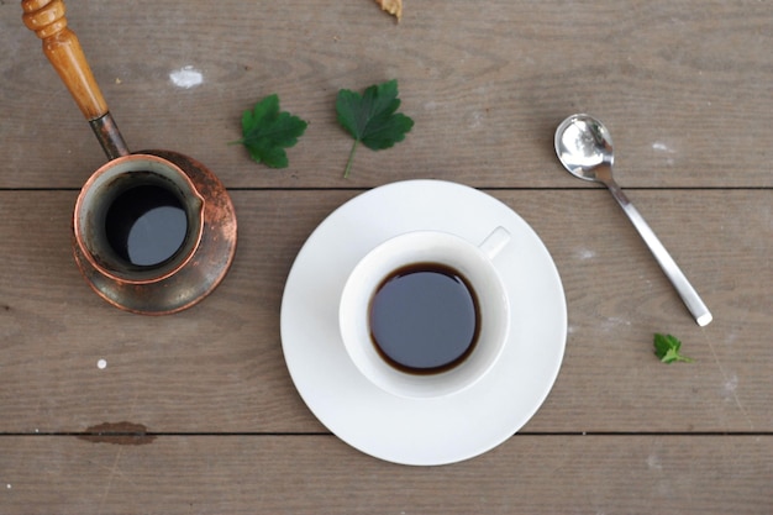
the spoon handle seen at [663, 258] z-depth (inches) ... 24
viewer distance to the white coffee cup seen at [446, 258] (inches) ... 22
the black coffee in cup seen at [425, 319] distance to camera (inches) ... 23
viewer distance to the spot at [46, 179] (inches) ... 24
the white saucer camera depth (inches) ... 23
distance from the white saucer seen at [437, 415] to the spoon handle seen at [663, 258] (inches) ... 6
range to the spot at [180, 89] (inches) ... 24
